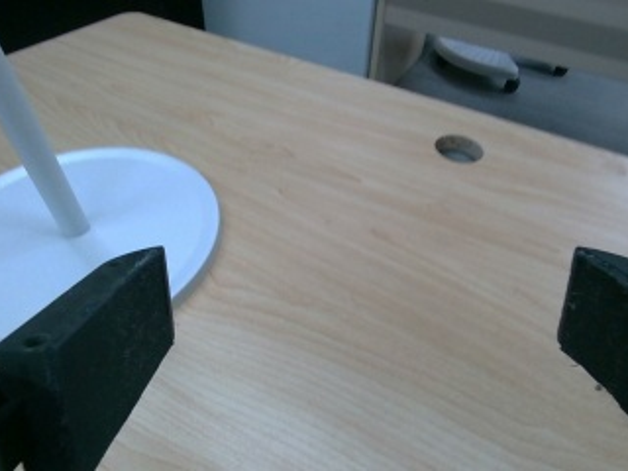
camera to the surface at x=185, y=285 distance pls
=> Roughly 289 millimeters from the viewpoint.
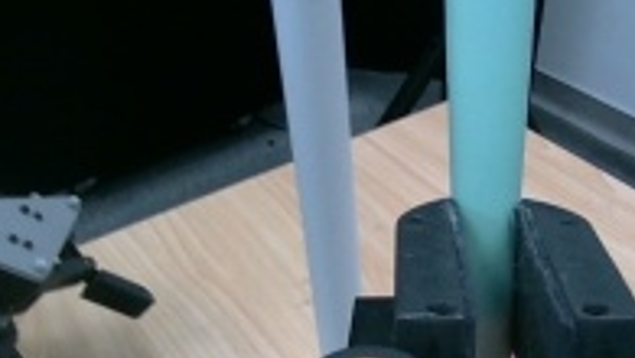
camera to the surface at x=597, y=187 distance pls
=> Roughly 597 millimeters from the viewpoint.
